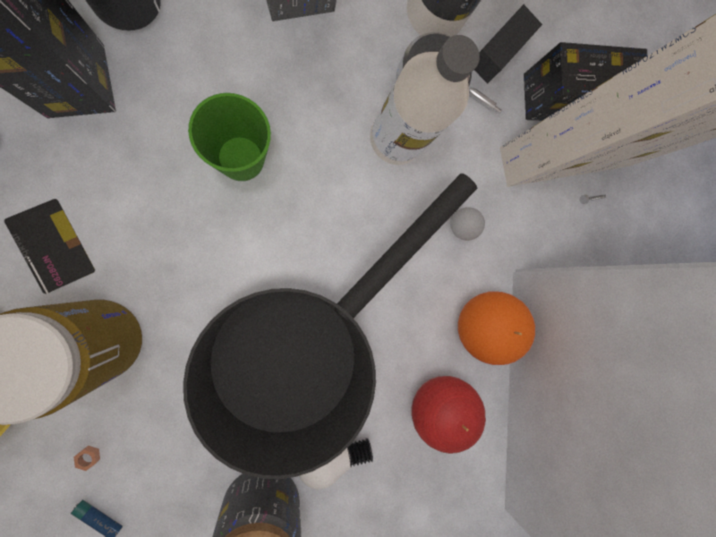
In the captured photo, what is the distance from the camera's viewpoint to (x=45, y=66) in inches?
12.52

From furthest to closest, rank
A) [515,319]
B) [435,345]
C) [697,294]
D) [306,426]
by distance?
[435,345]
[306,426]
[515,319]
[697,294]

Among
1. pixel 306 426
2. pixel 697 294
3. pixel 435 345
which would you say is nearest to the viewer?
pixel 697 294

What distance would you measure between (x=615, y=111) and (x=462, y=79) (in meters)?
0.14

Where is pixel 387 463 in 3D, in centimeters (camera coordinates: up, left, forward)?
(-23.1, -3.5, 45.6)

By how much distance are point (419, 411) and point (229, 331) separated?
8.83 inches

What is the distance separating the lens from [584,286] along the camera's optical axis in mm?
371

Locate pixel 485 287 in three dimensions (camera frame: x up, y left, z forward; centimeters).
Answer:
(-2.4, -16.1, 48.4)

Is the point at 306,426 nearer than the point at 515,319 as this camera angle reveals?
No

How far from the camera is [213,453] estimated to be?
1.092ft

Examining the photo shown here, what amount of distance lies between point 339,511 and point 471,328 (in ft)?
0.86

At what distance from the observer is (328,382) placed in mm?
442

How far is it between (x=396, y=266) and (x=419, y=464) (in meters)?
0.26

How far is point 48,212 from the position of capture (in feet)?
1.31

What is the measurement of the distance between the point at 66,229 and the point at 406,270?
0.37 m

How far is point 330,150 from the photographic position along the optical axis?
45.3cm

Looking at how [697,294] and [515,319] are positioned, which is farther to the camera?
[515,319]

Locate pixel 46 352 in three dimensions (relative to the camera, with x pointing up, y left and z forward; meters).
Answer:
(-0.060, 0.224, 0.277)

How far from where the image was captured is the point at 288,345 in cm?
43.5

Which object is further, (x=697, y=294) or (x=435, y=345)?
(x=435, y=345)

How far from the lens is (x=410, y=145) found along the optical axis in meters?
0.40

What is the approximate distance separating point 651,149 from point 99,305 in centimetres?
58.0

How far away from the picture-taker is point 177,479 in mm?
415
